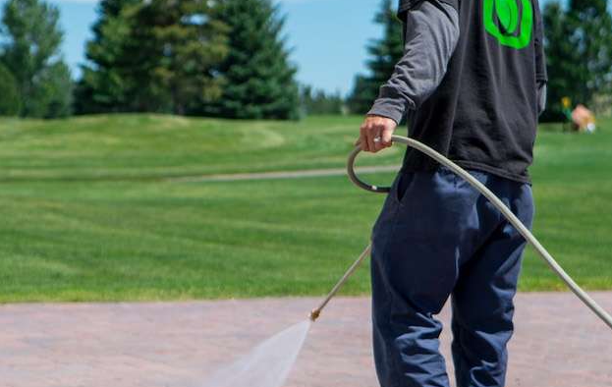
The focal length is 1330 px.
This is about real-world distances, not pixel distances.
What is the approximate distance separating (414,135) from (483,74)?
0.28 m

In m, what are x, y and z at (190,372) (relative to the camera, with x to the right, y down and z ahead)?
(-0.62, 0.96, 7.16)

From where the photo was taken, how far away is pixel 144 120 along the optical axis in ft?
177

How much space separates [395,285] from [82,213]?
1538 cm

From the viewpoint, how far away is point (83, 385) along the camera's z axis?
265 inches

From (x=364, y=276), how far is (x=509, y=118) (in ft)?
29.8

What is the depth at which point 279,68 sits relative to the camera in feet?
261

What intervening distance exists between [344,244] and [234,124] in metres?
37.5

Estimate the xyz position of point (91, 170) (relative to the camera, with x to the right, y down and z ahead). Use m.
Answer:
(-5.92, -0.64, 36.89)

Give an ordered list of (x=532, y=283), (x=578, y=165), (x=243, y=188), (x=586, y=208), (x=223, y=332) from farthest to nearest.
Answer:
1. (x=578, y=165)
2. (x=243, y=188)
3. (x=586, y=208)
4. (x=532, y=283)
5. (x=223, y=332)

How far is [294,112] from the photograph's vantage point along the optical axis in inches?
3071

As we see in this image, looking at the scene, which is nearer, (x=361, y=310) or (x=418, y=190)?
(x=418, y=190)

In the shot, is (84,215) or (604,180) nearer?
(84,215)

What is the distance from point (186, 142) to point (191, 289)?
36908mm

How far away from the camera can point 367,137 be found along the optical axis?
3.81 meters

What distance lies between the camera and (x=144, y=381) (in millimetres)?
6878

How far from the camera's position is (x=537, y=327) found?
30.4 ft

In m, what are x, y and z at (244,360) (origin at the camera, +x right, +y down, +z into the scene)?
(-0.27, 0.74, 5.89)

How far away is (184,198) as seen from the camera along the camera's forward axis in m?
24.6

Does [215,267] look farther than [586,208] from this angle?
No

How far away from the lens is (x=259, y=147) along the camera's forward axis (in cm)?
4664

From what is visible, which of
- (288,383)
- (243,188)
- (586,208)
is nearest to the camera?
(288,383)

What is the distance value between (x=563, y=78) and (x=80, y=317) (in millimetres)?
72671
